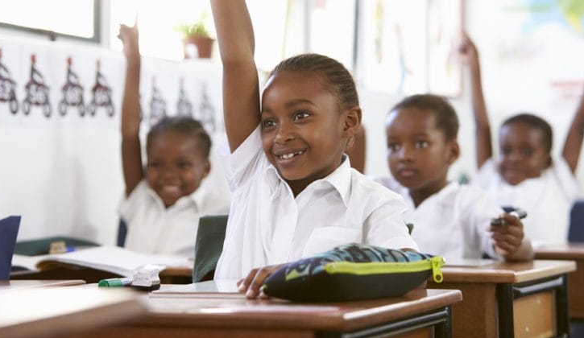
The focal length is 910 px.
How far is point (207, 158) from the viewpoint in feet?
12.4

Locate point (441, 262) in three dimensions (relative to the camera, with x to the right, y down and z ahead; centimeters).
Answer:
(27, 17, 163)

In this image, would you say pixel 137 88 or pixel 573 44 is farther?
pixel 573 44

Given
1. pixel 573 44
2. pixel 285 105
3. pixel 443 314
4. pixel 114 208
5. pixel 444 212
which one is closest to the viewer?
pixel 443 314

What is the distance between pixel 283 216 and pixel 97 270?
106 cm

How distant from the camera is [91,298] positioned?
99 cm

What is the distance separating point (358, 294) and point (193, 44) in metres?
3.05

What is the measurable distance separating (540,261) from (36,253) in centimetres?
173

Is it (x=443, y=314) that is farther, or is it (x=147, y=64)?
(x=147, y=64)

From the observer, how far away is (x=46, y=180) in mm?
3541

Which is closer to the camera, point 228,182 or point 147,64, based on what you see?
point 228,182

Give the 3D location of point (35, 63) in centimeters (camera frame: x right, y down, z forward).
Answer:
(-99, -40, 347)

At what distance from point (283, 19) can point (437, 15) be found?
183 cm

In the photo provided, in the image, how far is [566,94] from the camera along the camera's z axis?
6.62 m

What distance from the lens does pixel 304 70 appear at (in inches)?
80.9

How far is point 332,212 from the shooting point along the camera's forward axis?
78.5 inches

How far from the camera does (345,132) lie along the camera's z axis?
2.14 m

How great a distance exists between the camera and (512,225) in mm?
2617

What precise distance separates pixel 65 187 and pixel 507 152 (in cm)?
222

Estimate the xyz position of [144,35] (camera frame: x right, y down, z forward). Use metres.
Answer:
(-0.69, -0.63, 4.24)

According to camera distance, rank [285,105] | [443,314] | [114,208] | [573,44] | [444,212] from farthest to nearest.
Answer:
[573,44]
[114,208]
[444,212]
[285,105]
[443,314]

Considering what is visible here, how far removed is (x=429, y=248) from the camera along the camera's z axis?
10.3 feet

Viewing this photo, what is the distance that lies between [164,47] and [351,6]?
5.84ft
